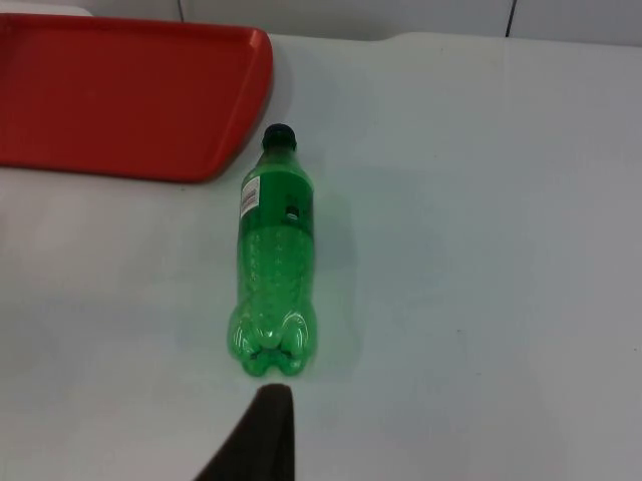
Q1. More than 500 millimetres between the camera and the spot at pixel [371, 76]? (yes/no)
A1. yes

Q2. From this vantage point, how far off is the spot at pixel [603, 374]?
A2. Looks like 43.7 centimetres.

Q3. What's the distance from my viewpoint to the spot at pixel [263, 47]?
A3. That's 69.0 centimetres.

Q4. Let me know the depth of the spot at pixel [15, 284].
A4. Around 49.6 centimetres.

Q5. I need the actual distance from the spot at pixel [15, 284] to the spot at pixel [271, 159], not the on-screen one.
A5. Just about 23.0 centimetres.

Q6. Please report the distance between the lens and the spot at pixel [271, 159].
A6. 51.6 centimetres or so.

